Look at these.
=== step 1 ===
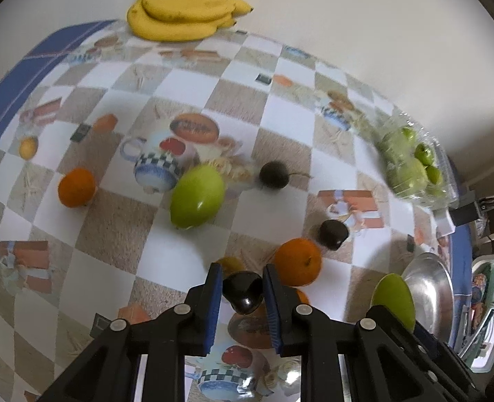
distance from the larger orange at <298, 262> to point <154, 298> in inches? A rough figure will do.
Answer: ~5 in
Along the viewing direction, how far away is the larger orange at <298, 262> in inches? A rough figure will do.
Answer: ~6 in
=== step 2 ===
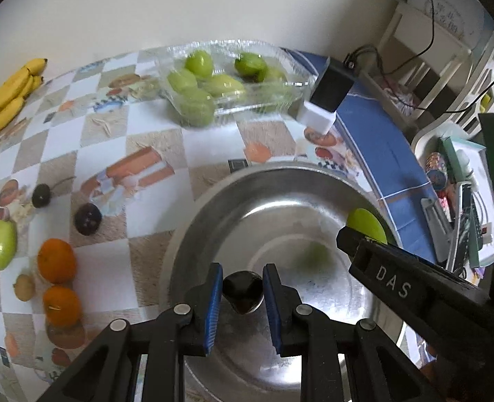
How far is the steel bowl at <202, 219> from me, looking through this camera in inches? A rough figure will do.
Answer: ~6 in
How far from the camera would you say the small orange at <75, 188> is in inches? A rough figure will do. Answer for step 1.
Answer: ~5 in
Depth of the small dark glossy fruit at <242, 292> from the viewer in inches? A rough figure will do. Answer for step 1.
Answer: ~4 in
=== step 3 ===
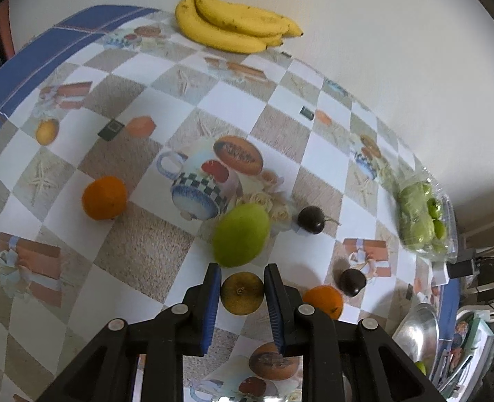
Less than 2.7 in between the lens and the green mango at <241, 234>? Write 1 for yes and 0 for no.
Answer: 0
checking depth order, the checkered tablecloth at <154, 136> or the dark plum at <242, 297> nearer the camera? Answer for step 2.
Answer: the dark plum
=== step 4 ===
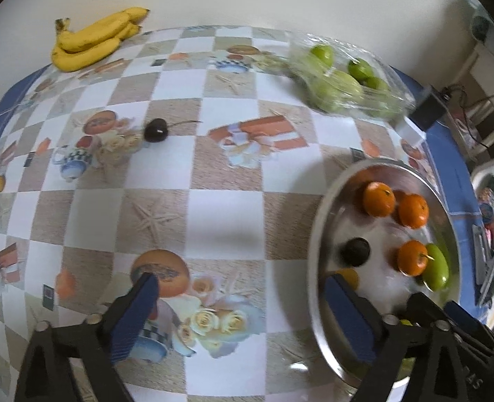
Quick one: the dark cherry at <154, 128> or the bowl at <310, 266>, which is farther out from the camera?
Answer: the dark cherry
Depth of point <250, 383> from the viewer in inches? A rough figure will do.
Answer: ~5 in
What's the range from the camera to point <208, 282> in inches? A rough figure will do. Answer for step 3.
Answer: ~4 in
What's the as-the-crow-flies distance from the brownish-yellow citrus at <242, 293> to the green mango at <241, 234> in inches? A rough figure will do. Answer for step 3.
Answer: ~2 in
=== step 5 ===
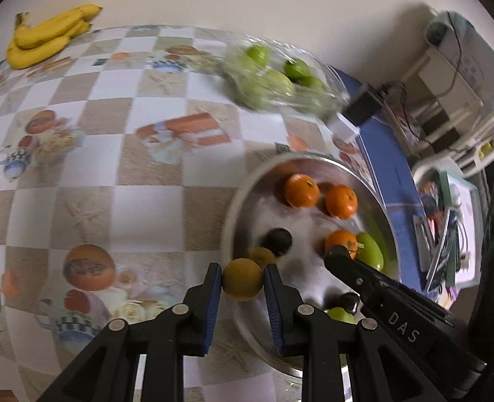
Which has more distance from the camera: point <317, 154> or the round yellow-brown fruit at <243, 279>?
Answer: point <317, 154>
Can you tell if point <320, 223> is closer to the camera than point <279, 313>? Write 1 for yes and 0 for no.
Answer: 0
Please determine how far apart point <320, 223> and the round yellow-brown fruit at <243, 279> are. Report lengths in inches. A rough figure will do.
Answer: ~6 in
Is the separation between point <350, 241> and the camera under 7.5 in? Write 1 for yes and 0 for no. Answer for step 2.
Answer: 1
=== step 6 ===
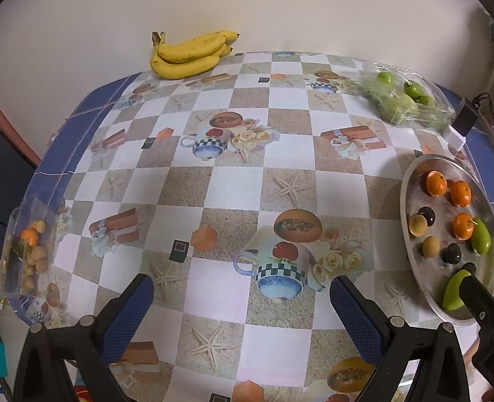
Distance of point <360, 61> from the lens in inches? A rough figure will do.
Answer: ~15 in
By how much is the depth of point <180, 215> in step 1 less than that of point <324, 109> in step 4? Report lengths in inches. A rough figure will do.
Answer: 4 in
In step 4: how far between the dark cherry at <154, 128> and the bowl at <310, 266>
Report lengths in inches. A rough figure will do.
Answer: ~7 in
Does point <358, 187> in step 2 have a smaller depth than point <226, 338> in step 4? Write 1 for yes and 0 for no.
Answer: 0
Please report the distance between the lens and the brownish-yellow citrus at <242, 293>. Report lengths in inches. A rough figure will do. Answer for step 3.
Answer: ~4 in
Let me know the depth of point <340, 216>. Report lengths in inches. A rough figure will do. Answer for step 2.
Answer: ~8 in
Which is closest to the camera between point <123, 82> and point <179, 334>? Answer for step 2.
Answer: point <179, 334>
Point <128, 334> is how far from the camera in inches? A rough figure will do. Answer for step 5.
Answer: ~2 in
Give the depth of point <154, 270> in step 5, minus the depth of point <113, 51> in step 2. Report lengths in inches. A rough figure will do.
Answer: -5 in
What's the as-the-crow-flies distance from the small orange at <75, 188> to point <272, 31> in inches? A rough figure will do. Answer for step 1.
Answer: ~16 in
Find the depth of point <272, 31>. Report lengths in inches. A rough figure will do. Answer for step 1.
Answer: ~12 in
